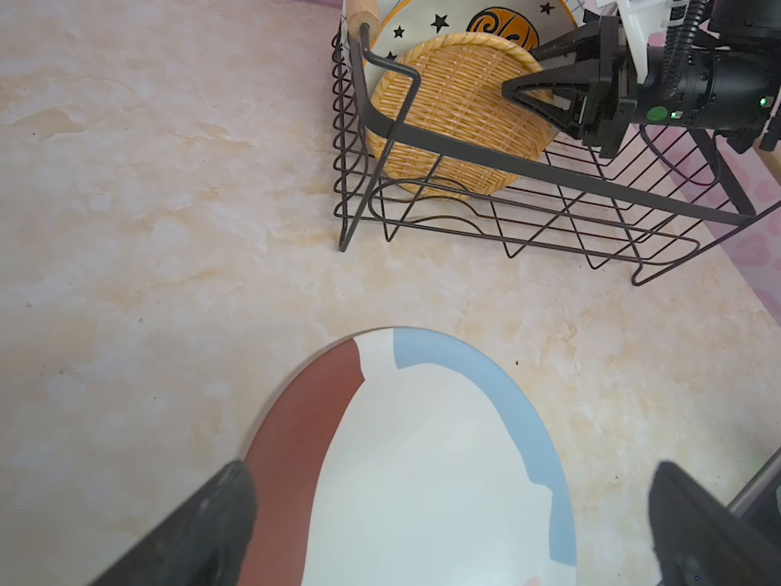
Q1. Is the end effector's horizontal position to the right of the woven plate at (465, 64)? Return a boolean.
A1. false

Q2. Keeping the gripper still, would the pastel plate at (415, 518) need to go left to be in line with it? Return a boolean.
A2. false

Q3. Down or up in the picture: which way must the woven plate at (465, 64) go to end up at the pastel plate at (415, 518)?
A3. down

